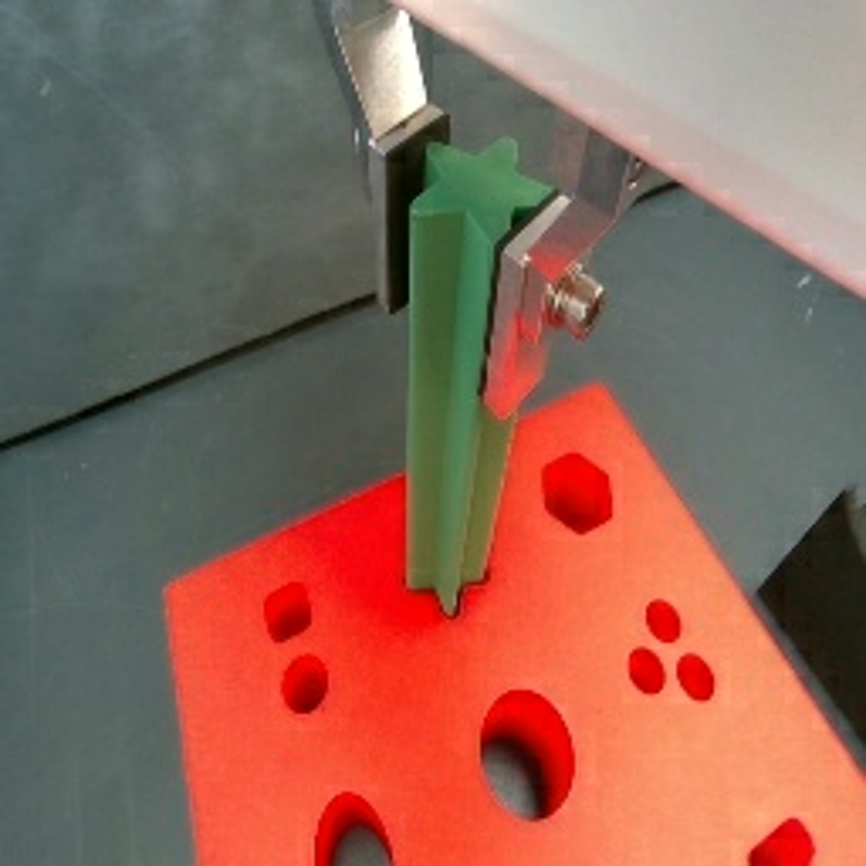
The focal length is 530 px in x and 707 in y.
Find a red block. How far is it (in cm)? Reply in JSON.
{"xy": [576, 681], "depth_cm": 21.2}
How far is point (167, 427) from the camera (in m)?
0.33
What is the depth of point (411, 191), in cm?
13.4
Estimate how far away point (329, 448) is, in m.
0.33
